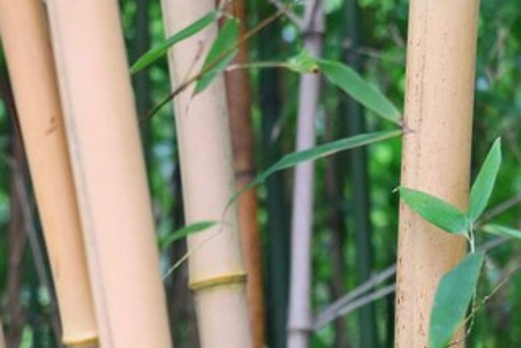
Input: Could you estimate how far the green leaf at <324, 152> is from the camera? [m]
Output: Around 1.240 m.
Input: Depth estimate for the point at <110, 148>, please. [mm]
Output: The camera is 1134 mm from the point at <110, 148>.
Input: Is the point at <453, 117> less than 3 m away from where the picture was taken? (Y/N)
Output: Y
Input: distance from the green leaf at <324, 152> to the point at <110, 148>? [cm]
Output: 16.1 cm or so.
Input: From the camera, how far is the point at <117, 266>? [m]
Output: The point at <117, 266> sits about 1.134 m away.
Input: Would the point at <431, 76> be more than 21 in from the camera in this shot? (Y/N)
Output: Y
